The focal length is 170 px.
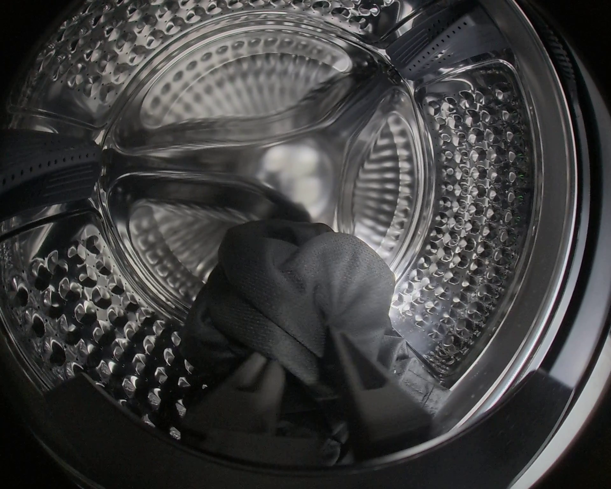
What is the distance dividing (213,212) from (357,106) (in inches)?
8.22

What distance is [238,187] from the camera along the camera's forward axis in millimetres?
152

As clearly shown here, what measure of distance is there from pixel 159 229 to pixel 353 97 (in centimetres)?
28.1

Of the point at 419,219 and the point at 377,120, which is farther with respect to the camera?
the point at 419,219

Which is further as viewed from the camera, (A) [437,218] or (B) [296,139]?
(A) [437,218]

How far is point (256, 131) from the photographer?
0.146m

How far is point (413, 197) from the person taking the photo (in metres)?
0.270

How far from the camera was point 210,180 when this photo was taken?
14.7 centimetres

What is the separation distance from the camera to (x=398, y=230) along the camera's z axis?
279 mm

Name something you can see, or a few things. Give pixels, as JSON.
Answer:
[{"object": "drum", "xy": [470, 191]}]

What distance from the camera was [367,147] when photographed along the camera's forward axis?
0.588 ft

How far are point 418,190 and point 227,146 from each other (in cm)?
31.6

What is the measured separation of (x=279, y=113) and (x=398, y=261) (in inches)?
11.74

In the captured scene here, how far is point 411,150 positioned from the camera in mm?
245

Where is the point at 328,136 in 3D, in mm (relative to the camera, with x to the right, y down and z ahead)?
(26, -116, 157)

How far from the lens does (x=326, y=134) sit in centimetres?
15.6

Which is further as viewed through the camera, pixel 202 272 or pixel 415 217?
pixel 415 217

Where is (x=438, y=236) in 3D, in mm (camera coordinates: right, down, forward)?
(229, -14, 235)
